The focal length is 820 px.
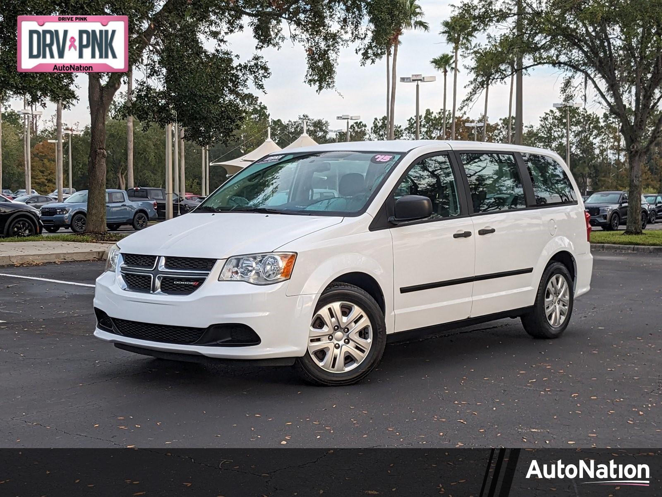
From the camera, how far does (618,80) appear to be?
80.7 feet

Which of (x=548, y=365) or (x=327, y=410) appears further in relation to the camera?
(x=548, y=365)

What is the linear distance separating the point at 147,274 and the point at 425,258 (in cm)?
218

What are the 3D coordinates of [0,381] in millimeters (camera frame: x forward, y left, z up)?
(6105, 2462, -987)

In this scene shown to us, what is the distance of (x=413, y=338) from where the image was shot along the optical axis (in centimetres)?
659

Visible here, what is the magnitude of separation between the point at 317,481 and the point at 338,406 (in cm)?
146

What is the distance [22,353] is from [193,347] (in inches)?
91.8

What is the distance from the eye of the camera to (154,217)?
113 feet

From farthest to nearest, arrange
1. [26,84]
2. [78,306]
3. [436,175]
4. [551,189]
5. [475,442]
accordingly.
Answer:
[26,84] > [78,306] > [551,189] > [436,175] > [475,442]

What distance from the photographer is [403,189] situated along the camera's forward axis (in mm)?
6633

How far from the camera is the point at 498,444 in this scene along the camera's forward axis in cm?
457

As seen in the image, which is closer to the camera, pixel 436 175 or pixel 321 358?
pixel 321 358

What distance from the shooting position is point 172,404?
542 cm

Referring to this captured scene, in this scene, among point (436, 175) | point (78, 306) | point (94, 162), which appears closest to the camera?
point (436, 175)

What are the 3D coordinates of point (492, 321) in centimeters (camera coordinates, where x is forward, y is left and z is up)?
(882, -174, -78)

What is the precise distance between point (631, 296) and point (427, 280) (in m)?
5.83

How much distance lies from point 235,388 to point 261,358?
0.43m

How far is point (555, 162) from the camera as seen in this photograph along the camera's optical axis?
336 inches

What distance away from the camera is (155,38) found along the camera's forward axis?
68.1 ft

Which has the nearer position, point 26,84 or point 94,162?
point 26,84

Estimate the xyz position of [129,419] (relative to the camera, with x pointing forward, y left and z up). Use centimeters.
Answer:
(505, 124, -105)

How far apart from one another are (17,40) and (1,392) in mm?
12844

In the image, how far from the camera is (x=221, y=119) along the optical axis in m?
21.7
